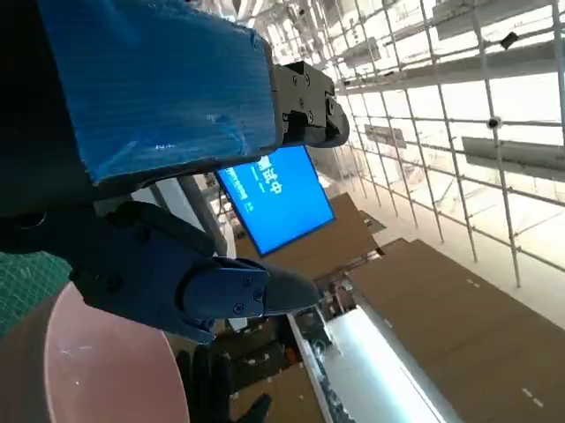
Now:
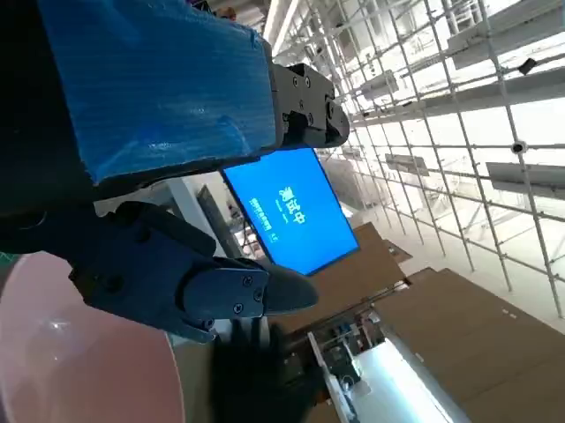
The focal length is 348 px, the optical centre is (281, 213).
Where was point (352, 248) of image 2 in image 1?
[328, 218]
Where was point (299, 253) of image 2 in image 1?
[275, 223]
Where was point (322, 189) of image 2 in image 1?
[300, 159]
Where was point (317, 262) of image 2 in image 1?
[293, 232]
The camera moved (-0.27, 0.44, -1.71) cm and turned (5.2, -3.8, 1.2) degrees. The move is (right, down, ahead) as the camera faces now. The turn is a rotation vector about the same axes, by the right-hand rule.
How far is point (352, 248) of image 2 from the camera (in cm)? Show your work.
In image 1: (328, 218)
Lens distortion: small
Corrected for the turn = (328, 218) rotated by (-5.2, 3.8, -1.2) degrees = (353, 249)
Parallax in x = 353 − 352 = 1 px, too small to triangulate
Estimated depth ≈ 137.0 cm
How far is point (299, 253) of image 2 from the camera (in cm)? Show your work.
In image 1: (275, 223)
Lens distortion: small
Corrected for the turn = (275, 223) rotated by (-5.2, 3.8, -1.2) degrees = (299, 255)
Parallax in y = 255 − 253 = 2 px, too small to triangulate
Estimated depth ≈ 134.5 cm
